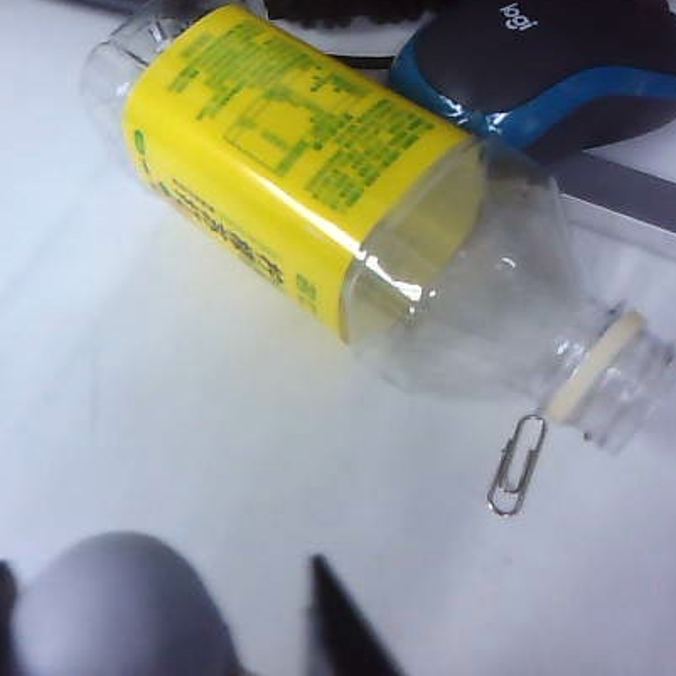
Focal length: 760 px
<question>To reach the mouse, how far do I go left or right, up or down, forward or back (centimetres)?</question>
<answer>right: 9.0, up: 2.0, forward: 14.6</answer>
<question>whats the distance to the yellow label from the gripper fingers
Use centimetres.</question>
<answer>12.0</answer>
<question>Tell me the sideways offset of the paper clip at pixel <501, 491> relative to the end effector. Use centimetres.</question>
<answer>right: 7.5</answer>
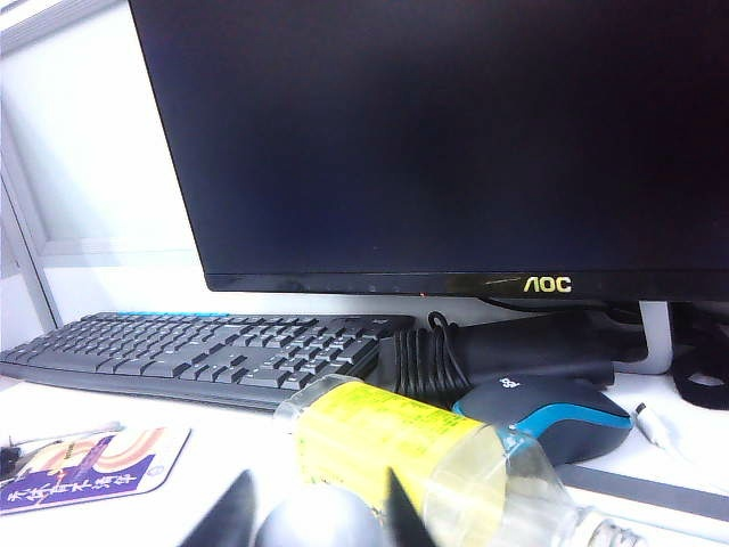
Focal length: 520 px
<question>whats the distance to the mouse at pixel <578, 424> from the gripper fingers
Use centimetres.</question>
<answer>19.9</answer>
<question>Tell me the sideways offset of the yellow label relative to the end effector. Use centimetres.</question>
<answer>right: 0.2</answer>
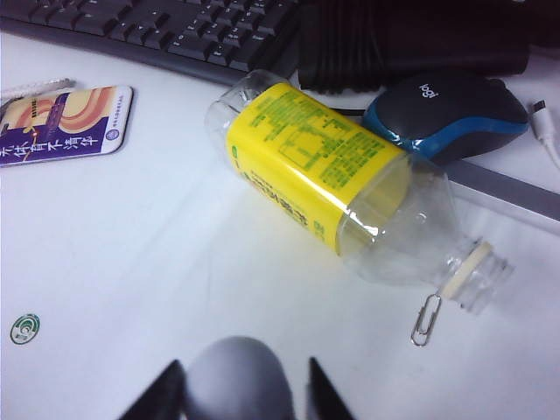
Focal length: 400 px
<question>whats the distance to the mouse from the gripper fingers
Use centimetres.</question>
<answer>17.4</answer>
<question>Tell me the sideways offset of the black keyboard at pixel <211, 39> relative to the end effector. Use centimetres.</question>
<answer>left: 5.2</answer>
